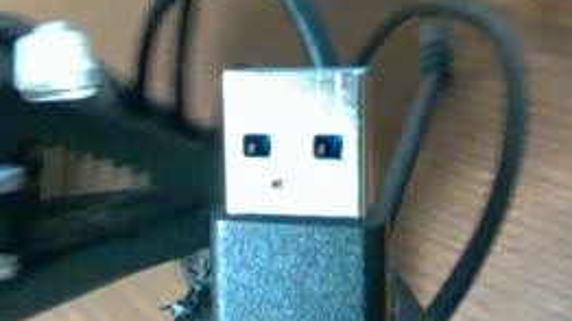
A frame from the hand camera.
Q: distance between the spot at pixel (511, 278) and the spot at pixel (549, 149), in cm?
3.9 centimetres
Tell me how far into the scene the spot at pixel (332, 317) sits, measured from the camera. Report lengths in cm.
7.1 centimetres
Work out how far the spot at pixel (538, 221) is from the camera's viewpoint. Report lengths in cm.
20.5 centimetres
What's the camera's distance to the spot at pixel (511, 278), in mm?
205 millimetres
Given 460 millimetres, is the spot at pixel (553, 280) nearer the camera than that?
yes
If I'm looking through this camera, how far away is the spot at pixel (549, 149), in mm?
209 millimetres
